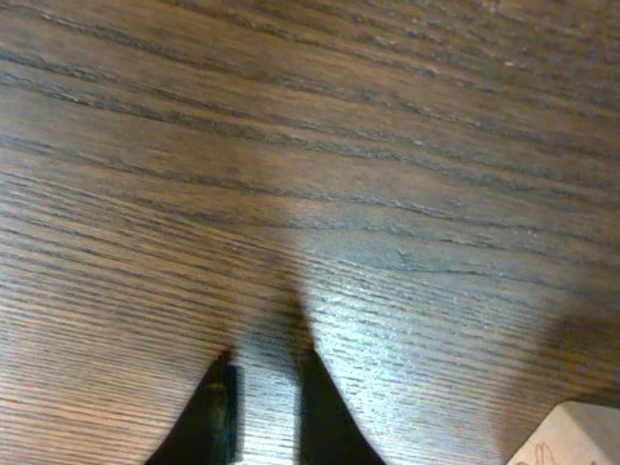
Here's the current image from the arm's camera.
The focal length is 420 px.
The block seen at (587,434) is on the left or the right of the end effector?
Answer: Right.
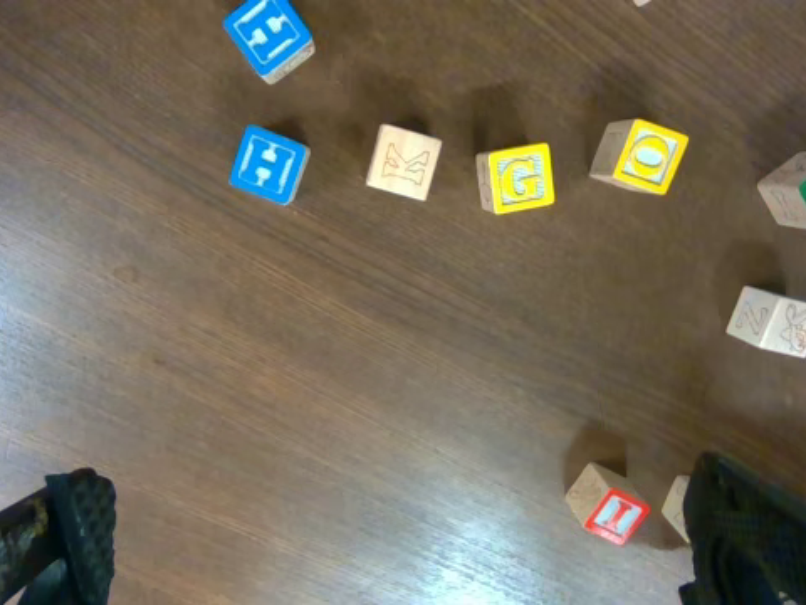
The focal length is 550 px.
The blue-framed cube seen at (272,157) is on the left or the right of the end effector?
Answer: Left.
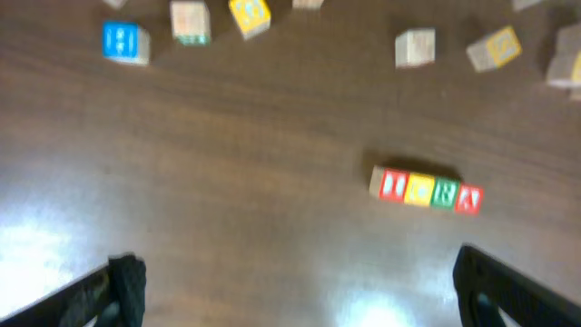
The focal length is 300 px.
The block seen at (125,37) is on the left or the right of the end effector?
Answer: Left.
